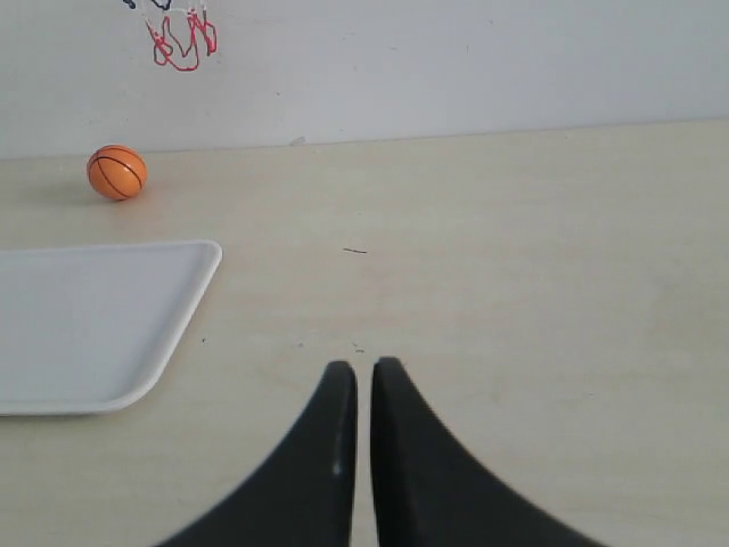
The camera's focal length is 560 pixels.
nearest pick (the surface at 447,390, the surface at 157,352):
surface at 447,390
the surface at 382,411 to the surface at 447,390 dist (cm):
25.9
depth reading for the surface at 109,221 (cm):
58.2
the surface at 219,483 observed depth (cm):
31.2
farther from lens, the surface at 615,359 or the surface at 382,411:
surface at 615,359
the surface at 157,352 distance from the surface at 615,359 (cm):
30.4
distance camera to the surface at 111,327 (cm):
43.7
